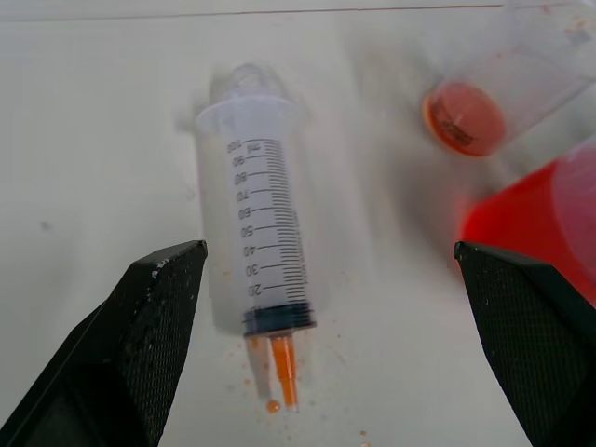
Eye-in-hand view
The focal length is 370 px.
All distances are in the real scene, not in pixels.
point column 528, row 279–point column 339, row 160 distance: 19 centimeters
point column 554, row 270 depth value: 7 centimeters
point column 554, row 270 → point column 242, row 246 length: 14 centimeters
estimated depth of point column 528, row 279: 7 centimeters
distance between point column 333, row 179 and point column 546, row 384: 19 centimeters
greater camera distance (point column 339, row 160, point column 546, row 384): point column 339, row 160
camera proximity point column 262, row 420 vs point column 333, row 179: point column 262, row 420
